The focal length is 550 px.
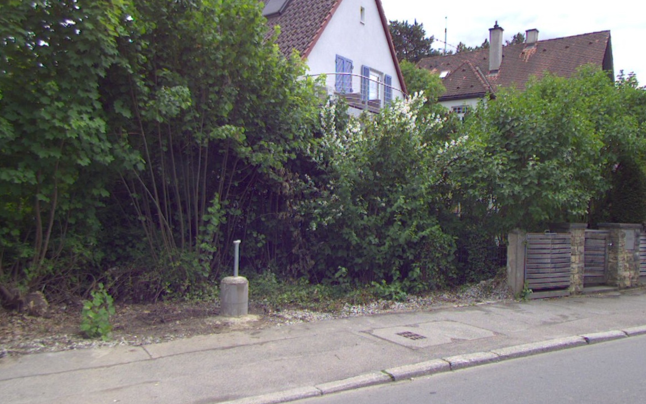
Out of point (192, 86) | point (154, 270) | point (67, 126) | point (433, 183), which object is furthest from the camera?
point (433, 183)

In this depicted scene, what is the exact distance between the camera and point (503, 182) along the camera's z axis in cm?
920

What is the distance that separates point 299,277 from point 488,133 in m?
4.17

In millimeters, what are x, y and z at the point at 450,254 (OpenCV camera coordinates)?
(2333, 931, 10280)

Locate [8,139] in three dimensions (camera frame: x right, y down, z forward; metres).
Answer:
(-4.00, -0.76, 6.76)

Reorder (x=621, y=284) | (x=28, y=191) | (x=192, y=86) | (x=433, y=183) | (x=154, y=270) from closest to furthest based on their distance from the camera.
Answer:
1. (x=28, y=191)
2. (x=154, y=270)
3. (x=192, y=86)
4. (x=433, y=183)
5. (x=621, y=284)

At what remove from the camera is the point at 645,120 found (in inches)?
476

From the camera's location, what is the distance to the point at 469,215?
1064 centimetres

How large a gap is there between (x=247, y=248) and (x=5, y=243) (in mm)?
4117

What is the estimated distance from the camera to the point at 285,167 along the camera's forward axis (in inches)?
398

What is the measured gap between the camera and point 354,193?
365 inches

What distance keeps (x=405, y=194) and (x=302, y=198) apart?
6.11ft

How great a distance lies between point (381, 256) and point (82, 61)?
5.56m

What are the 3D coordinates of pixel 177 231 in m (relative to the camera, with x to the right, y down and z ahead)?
(-2.33, 0.45, 8.63)

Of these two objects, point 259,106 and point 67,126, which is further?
point 259,106

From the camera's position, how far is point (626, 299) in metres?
9.66

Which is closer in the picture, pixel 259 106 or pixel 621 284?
pixel 259 106

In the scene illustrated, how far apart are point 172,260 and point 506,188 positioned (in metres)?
5.59

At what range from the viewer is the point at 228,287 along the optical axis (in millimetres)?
7430

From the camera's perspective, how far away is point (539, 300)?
9.00m

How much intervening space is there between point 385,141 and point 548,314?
364 cm

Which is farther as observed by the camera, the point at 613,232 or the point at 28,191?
the point at 613,232

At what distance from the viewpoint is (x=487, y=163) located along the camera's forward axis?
918 centimetres
